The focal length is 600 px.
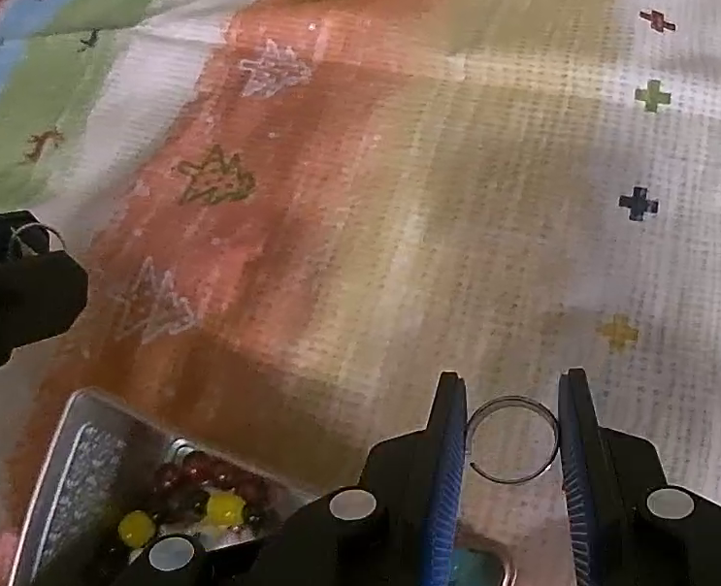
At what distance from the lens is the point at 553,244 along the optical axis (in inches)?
8.85

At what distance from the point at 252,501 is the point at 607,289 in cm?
15.4

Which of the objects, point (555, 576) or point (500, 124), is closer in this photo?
point (555, 576)

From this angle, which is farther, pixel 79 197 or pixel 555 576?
pixel 79 197

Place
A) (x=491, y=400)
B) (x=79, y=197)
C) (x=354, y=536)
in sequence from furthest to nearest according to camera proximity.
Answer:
1. (x=79, y=197)
2. (x=491, y=400)
3. (x=354, y=536)

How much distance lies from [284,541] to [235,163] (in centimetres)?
22.7

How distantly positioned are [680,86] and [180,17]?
289 mm

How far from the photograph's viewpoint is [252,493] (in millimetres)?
204

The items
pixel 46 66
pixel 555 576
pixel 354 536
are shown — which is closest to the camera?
pixel 354 536

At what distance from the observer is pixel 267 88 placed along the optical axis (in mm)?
293

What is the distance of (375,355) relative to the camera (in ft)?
0.742

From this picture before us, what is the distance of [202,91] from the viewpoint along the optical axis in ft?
0.987

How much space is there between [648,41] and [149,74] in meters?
0.272

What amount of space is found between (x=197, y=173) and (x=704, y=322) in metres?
0.234

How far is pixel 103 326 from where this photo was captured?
25.0 cm

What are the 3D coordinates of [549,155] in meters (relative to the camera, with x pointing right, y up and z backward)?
(0.079, 0.059, -0.240)

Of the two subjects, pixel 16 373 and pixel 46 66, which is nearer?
pixel 16 373

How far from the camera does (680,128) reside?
0.226 m

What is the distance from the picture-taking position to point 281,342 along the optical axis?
237 mm

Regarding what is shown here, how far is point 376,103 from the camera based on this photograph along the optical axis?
0.901ft

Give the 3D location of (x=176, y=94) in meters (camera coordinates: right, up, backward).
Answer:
(-0.105, 0.103, -0.303)

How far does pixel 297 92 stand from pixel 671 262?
19.5 centimetres

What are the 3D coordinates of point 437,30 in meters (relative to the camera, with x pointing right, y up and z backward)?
(0.034, 0.133, -0.282)
